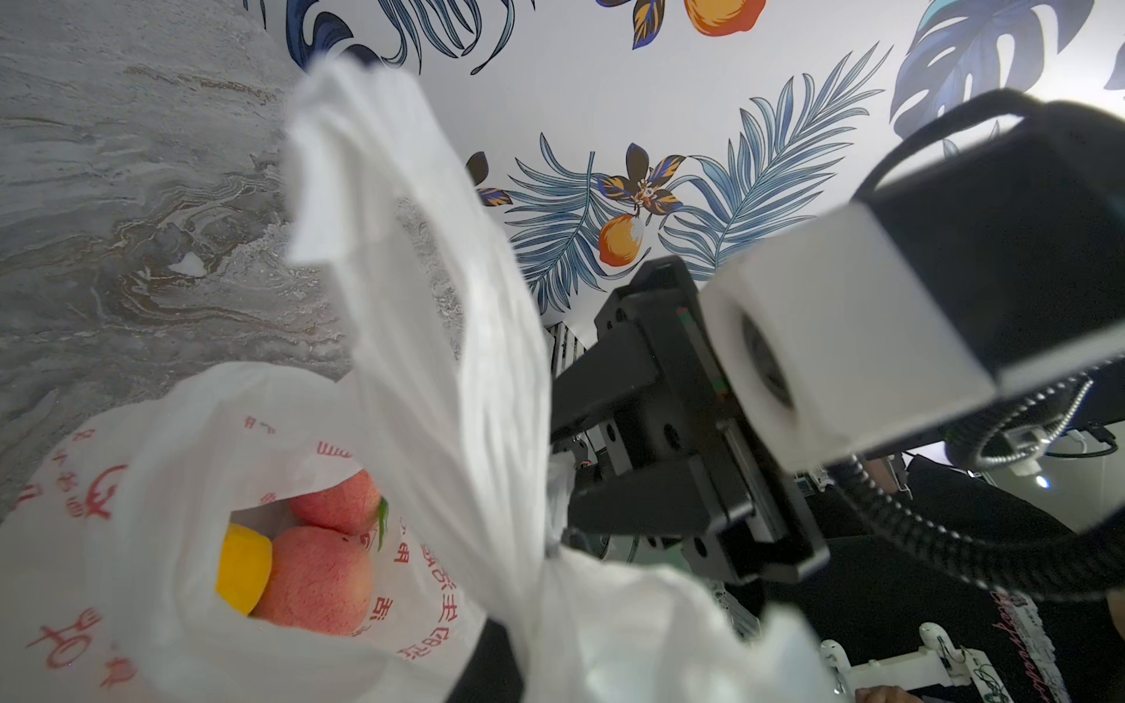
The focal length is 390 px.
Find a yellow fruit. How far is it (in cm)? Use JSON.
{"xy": [619, 240], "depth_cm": 62.2}
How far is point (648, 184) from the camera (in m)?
0.565
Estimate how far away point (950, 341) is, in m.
0.056
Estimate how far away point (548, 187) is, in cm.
58.5
